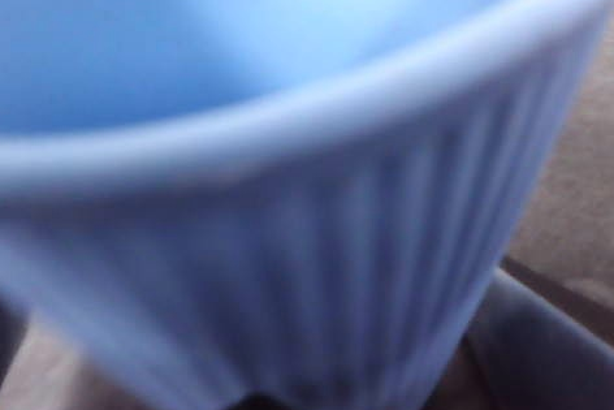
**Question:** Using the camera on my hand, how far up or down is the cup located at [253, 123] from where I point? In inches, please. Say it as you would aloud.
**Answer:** Two inches up.

